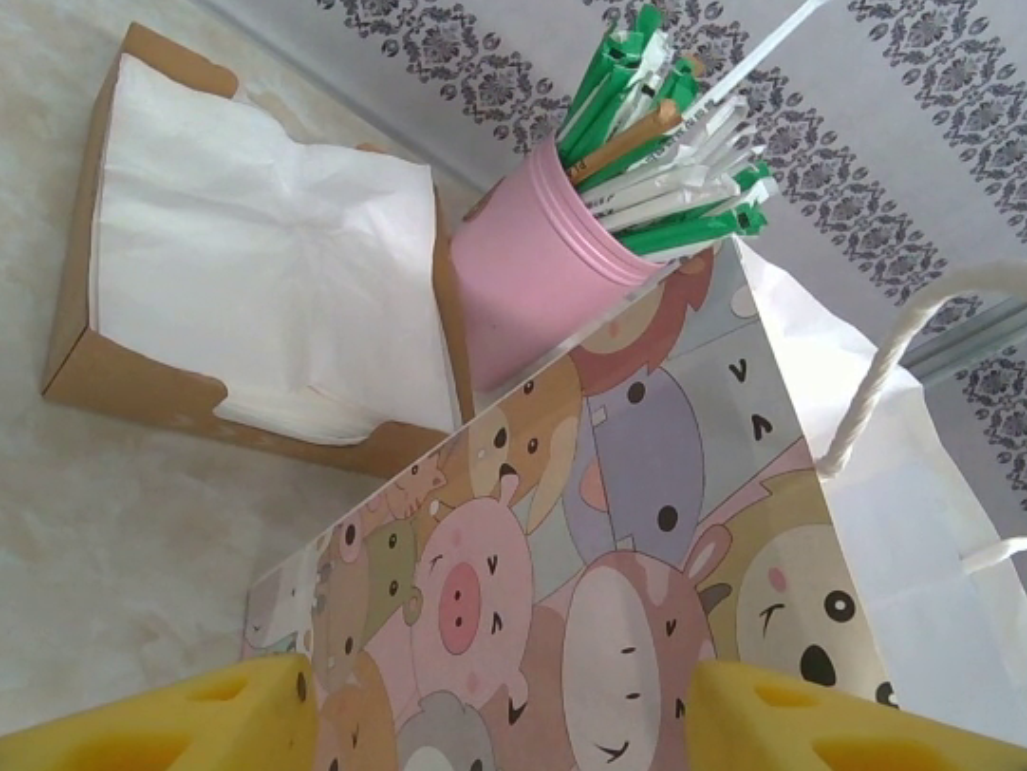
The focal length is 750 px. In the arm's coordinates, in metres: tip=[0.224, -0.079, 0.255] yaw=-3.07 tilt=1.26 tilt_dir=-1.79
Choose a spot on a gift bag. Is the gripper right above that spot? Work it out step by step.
Gift bag: at (505, 621)
Spot straight below the gripper: below the picture
Error right in the picture ≈ 0.064 m
Error up in the picture ≈ 0.054 m
Picture right, in the arm's axes = (cos(yaw), sin(yaw)) = (cos(-3.07), sin(-3.07)) = (-0.997, -0.072)
Picture up, in the arm's axes = (-sin(yaw), cos(yaw)) = (0.072, -0.997)
Move = error right × picture right + error up × picture up = 0.064 × (-0.997, -0.072) + 0.054 × (0.072, -0.997) = (-0.060, -0.058) m
Target = tip + move = (0.224, -0.079) + (-0.060, -0.058) = (0.164, -0.137) m
Distance to move = √((-0.060)² + (-0.058)²) = 0.083 m
Lined up (within 0.02 m)? 0.083 ≥ 0.02, so no
